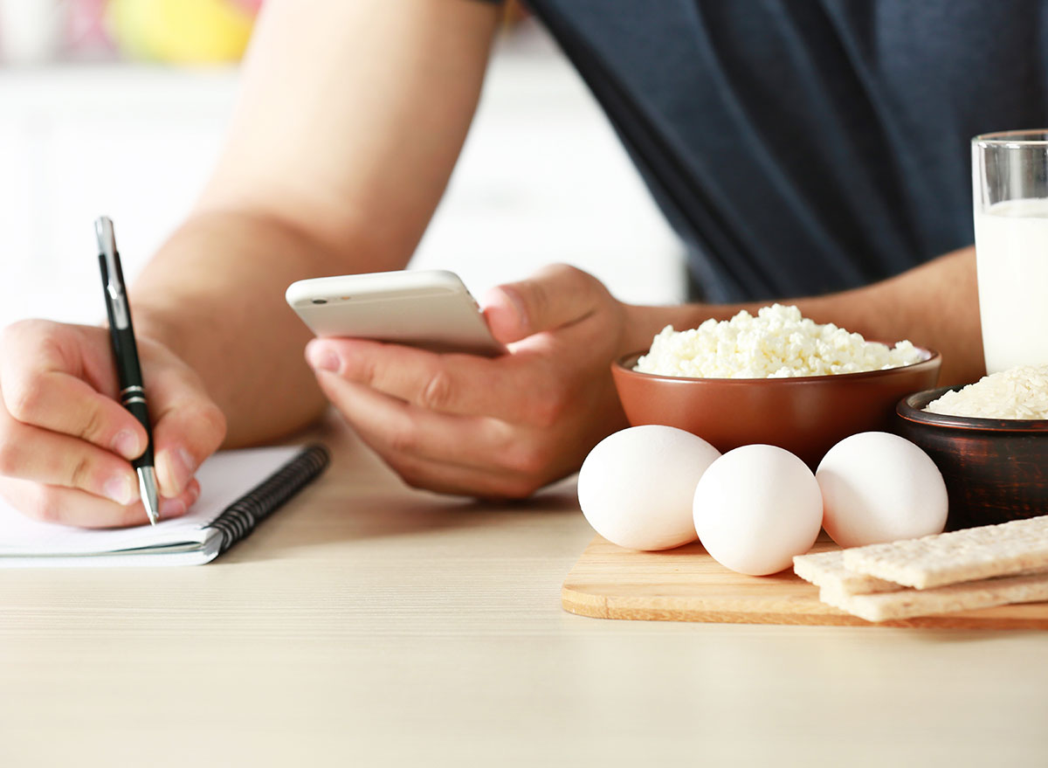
[request] Estimate depth: the spot at <127, 554>. (Unit: centimetres) Format: JSON
[reply] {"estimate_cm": 67.5}
[request] Which has the larger depth value, the spot at <313, 161> or the cottage cheese @ <768, 349>? Format: JSON
[reply] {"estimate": "spot at <313, 161>"}
[request] What depth would a depth sensor at the camera report for the bowl of cottage cheese @ <769, 380>, in centimetres? Format: JSON
[reply] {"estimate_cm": 65.1}
[request] Report the depth value at the white smartphone. (Unit: centimetres) Format: JSON
[reply] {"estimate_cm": 69.6}
[request] At what distance from the camera does the spot at <180, 502> appear, in centimetres? Format: JSON
[reply] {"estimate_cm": 70.6}
[request] How far is the black pen @ <126, 359> from where the picture was taken, in centimetres? Format: JSON
[reply] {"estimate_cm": 72.5}
